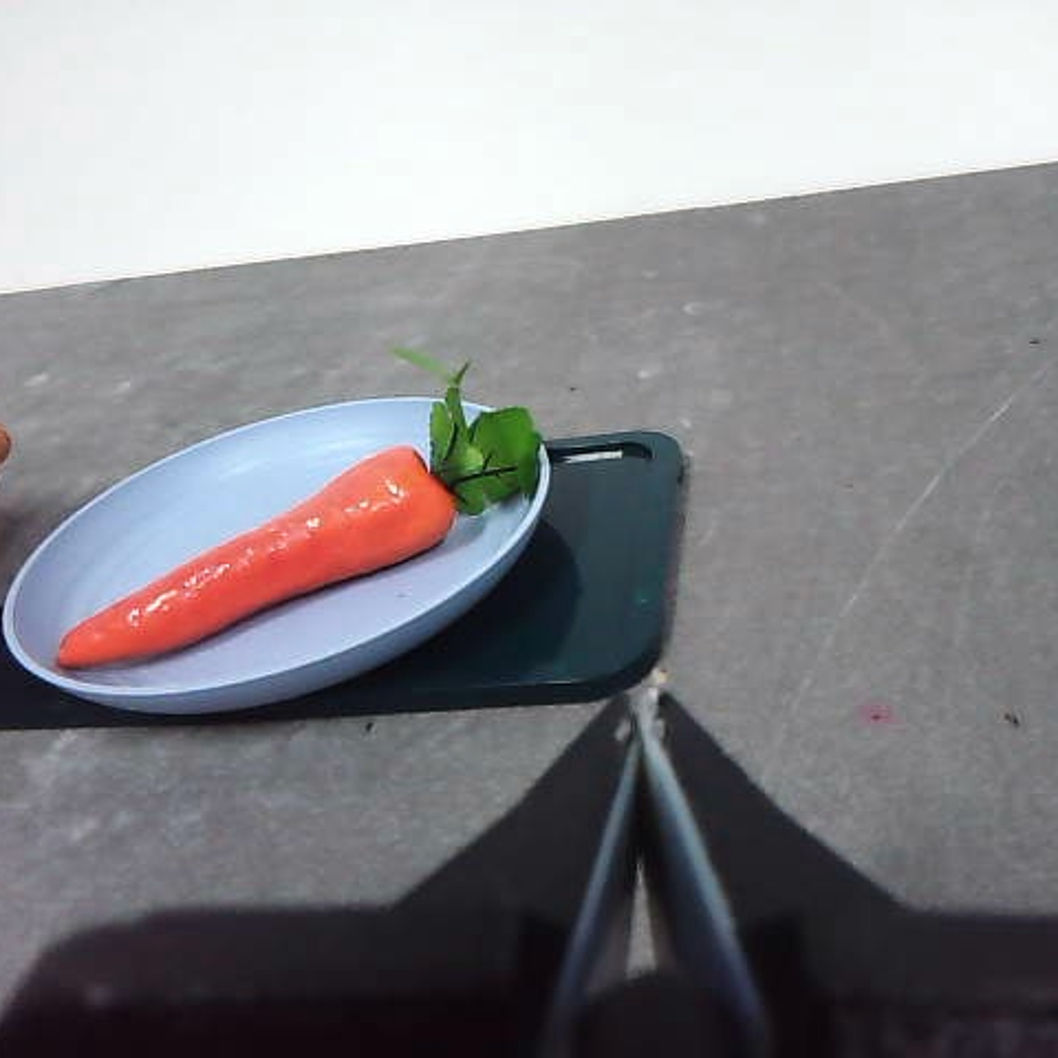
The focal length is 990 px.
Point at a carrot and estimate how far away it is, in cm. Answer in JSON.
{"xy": [391, 508], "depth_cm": 35.9}
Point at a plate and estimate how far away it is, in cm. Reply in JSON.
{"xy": [214, 490], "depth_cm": 43.2}
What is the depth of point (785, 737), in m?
0.29
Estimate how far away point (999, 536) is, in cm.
35.0
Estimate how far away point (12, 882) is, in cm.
28.7
